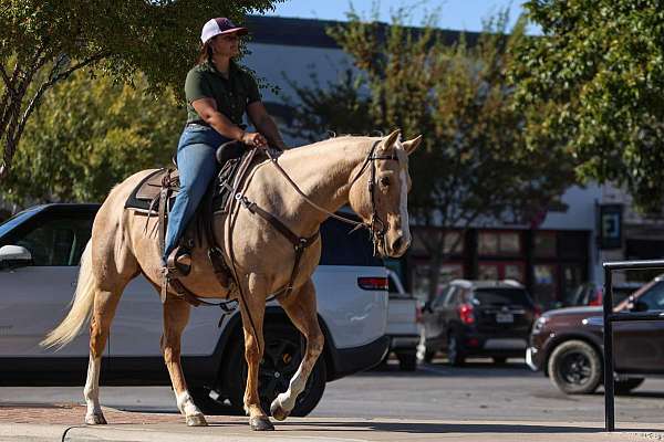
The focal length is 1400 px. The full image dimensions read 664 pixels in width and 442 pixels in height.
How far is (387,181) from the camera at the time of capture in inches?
336

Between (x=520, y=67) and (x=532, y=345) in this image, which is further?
(x=520, y=67)

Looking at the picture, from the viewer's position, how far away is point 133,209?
32.6 feet

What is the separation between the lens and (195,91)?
9.38m

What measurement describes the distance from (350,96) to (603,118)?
45.7 feet

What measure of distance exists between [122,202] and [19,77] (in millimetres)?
4127

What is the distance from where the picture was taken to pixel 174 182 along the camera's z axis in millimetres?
9648

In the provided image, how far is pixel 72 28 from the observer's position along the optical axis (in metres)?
11.8

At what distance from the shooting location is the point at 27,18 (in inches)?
459

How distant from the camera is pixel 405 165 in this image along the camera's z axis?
866 centimetres

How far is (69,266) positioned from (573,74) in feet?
43.3

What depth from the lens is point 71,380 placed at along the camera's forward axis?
37.9 ft

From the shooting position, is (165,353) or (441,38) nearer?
(165,353)

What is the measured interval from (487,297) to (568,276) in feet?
63.1

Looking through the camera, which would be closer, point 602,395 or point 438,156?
point 602,395

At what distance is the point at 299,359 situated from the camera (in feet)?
38.0

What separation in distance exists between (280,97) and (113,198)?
27.9 metres

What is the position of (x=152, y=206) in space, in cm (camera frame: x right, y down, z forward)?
(-124, -10, 968)

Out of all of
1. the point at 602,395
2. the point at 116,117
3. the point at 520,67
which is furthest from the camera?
the point at 116,117

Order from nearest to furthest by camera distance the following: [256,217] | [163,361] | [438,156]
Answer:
[256,217] → [163,361] → [438,156]

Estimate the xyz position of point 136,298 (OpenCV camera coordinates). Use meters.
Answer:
(-1.61, 0.64, 11.52)

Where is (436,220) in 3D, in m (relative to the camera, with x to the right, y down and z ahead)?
(2.90, -0.02, 38.78)

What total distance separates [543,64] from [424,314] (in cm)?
807
